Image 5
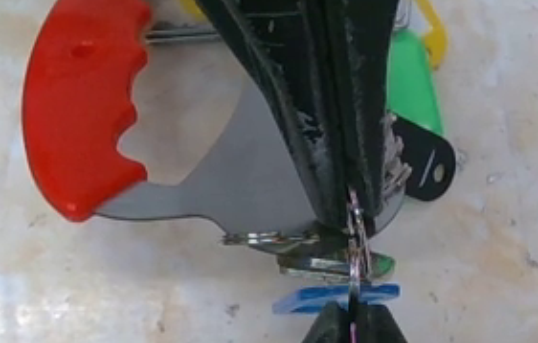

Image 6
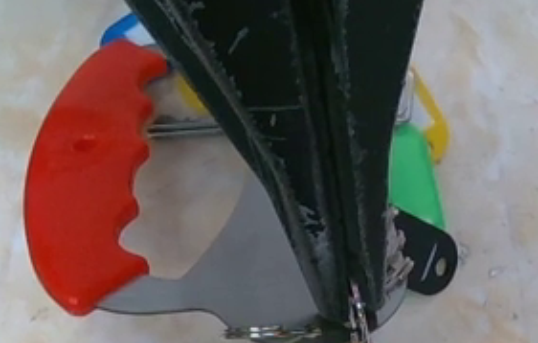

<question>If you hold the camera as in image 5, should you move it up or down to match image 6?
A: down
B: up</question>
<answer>B</answer>
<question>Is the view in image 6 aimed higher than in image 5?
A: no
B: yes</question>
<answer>B</answer>
